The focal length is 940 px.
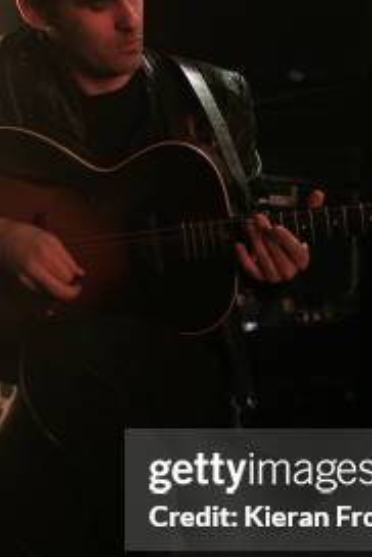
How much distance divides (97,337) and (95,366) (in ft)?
0.23

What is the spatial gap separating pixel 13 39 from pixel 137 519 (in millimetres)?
1303

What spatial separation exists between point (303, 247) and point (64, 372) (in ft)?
2.10

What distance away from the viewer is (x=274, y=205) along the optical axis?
2.59 metres

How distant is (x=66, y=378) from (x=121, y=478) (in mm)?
307

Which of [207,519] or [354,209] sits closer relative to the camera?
[354,209]

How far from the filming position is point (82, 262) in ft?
7.38

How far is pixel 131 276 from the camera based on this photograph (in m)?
2.25

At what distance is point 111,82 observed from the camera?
2.46 m

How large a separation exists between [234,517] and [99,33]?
172 centimetres

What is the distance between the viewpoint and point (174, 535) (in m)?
2.72

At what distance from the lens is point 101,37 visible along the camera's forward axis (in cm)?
237

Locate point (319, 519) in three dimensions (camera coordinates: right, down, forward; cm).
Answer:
(46, 82, 318)

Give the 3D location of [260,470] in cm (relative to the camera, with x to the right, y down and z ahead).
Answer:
(29, 74, 361)

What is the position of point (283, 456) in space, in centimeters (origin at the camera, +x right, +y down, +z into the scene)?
(39, 72, 375)

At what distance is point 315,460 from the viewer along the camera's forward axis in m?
3.75

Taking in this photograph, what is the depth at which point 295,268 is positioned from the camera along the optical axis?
222 cm

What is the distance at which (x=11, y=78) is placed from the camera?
2.46m

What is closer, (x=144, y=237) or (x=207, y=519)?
(x=144, y=237)

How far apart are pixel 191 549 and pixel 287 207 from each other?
1146mm
